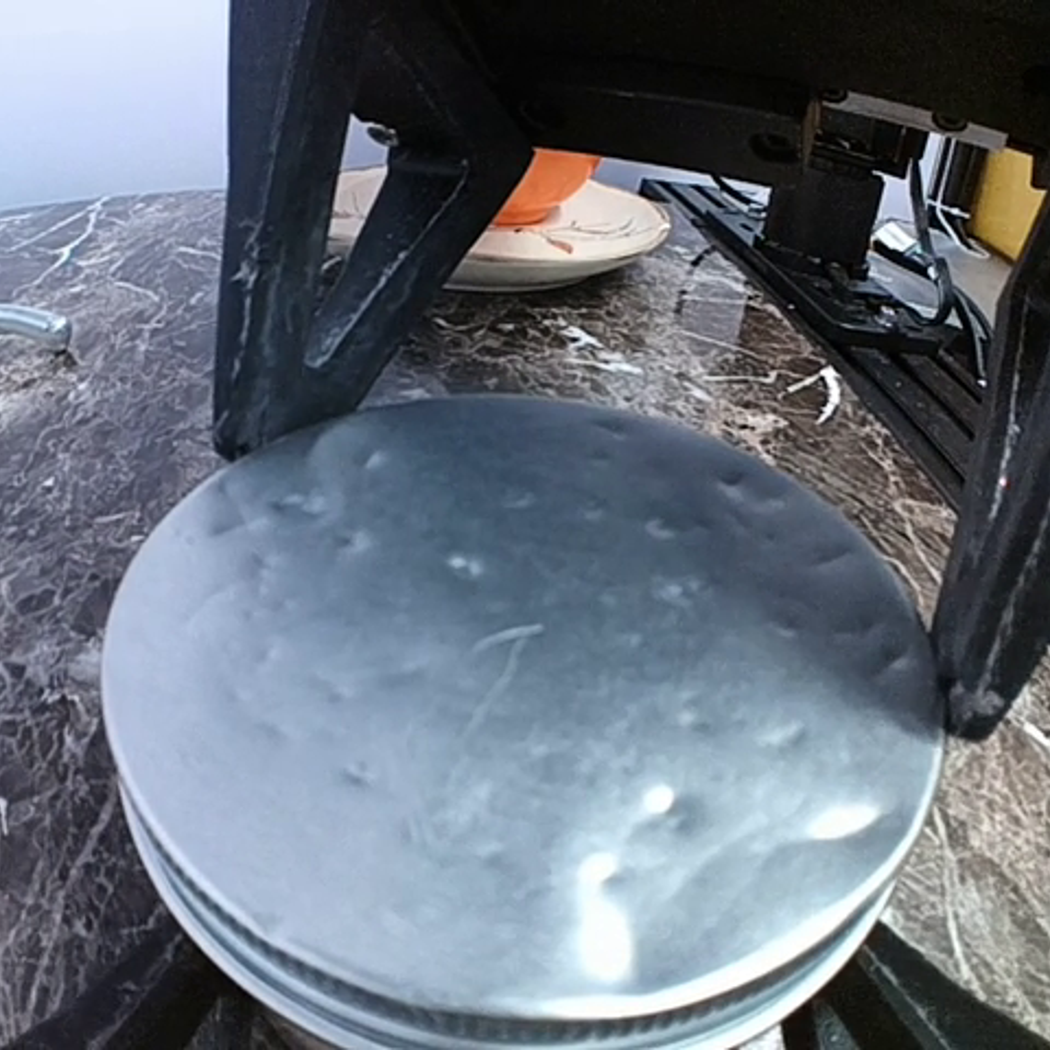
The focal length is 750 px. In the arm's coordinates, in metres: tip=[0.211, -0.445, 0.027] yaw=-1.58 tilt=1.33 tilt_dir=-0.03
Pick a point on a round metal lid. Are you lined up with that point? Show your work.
Round metal lid: at (519, 709)
Where the gripper would land if lowered vertically: (515, 926)
Offset right in the picture ≈ -0.005 m
Offset up in the picture ≈ -0.003 m
Picture right, in the arm's axes = (cos(yaw), sin(yaw)) = (cos(-1.58), sin(-1.58)) = (-0.009, -1.000)
Picture up, in the arm's axes = (-sin(yaw), cos(yaw)) = (1.000, -0.009)
Move = offset right × picture right + offset up × picture up = -0.005 × (-0.009, -1.000) + (-0.003) × (1.000, -0.009) = (-0.003, 0.005) m
New position = tip + move = (0.211, -0.445) + (-0.003, 0.005) = (0.208, -0.440) m
Length of the move = √((-0.003)² + 0.005²) = 0.006 m
Lined up (within 0.02 m)? 0.006 < 0.02, so yes
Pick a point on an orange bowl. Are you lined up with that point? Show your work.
Orange bowl: at (556, 173)
Where the gripper would land if lowered vertically: (515, 926)
Offset right in the picture ≈ 0.023 m
Offset up in the picture ≈ 0.337 m
Picture right, in the arm's axes = (cos(yaw), sin(yaw)) = (cos(-1.58), sin(-1.58)) = (-0.009, -1.000)
Picture up, in the arm's axes = (-sin(yaw), cos(yaw)) = (1.000, -0.009)
Move = offset right × picture right + offset up × picture up = 0.023 × (-0.009, -1.000) + 0.337 × (1.000, -0.009) = (0.337, -0.026) m
New position = tip + move = (0.211, -0.445) + (0.337, -0.026) = (0.548, -0.471) m
Length of the move = √(0.337² + (-0.026)²) = 0.338 m
Lined up (within 0.02 m)? 0.338 ≥ 0.02, so no
